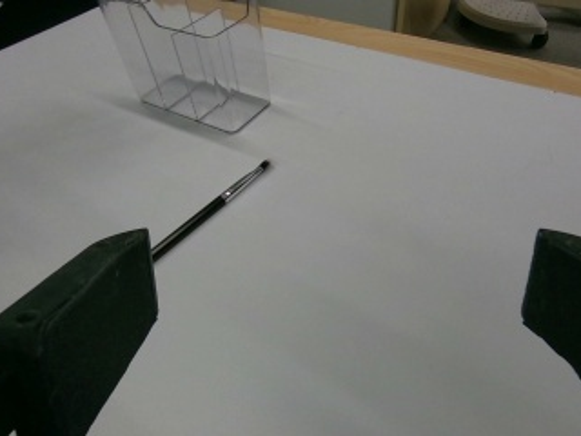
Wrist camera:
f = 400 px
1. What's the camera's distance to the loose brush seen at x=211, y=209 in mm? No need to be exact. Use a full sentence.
From the lens, the loose brush seen at x=211, y=209 is about 284 mm away.
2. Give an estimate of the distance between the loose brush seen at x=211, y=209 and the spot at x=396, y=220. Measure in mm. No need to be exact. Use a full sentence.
In the real scene, the loose brush seen at x=211, y=209 and the spot at x=396, y=220 are separated by 130 mm, point to point.
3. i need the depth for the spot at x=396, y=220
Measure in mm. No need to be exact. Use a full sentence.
The spot at x=396, y=220 has a depth from the camera of 265 mm.
